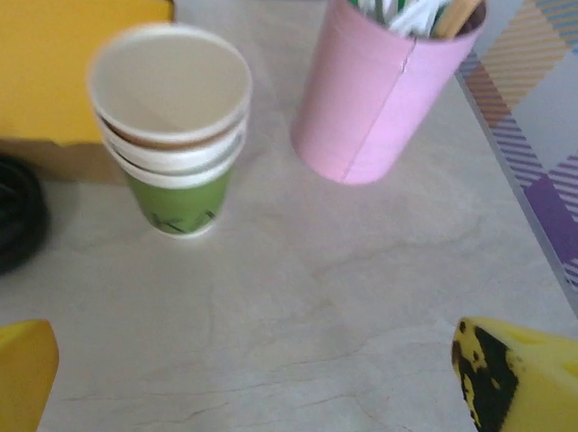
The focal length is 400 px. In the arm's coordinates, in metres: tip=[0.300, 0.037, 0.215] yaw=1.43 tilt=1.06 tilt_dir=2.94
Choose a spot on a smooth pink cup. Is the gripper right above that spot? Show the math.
Smooth pink cup: at (375, 97)
Where the gripper would land: (220, 416)
Error right in the image: about 0.096 m
Error up in the image: about 0.184 m
Image right, in the arm's axes = (cos(yaw), sin(yaw)) = (cos(1.43), sin(1.43)) = (0.140, 0.990)
Image up, in the arm's axes = (-sin(yaw), cos(yaw)) = (-0.990, 0.140)
Move = error right * image right + error up * image up = 0.096 * (0.140, 0.990) + 0.184 * (-0.990, 0.140) = (-0.169, 0.121) m
Goal = tip + move = (0.300, 0.037) + (-0.169, 0.121) = (0.131, 0.158) m
Length of the move = sqrt((-0.169)^2 + 0.121^2) = 0.208 m
Lined up (within 0.02 m)? 0.208 >= 0.02, so no
